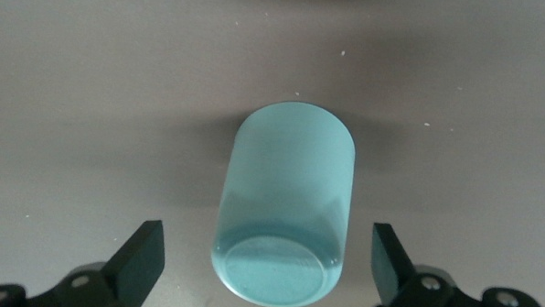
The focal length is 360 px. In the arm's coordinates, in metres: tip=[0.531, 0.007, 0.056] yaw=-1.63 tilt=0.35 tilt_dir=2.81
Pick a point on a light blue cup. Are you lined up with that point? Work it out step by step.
Light blue cup: at (279, 245)
Where the gripper would land: (271, 231)
Error right in the image ≈ 0.007 m
Error up in the image ≈ 0.017 m, ignoring height (the point only appears below the landing spot because of the viewpoint)
Image right, in the arm's axes = (cos(yaw), sin(yaw)) = (cos(-1.63), sin(-1.63)) = (-0.059, -0.998)
Image up, in the arm's axes = (-sin(yaw), cos(yaw)) = (0.998, -0.059)
Move = error right × image right + error up × image up = 0.007 × (-0.059, -0.998) + 0.017 × (0.998, -0.059) = (0.017, -0.008) m
Goal = tip + move = (0.531, 0.007) + (0.017, -0.008) = (0.548, -0.001) m
Distance to move = √(0.017² + (-0.008)²) = 0.019 m
Lined up (within 0.02 m)? 0.019 < 0.02, so yes
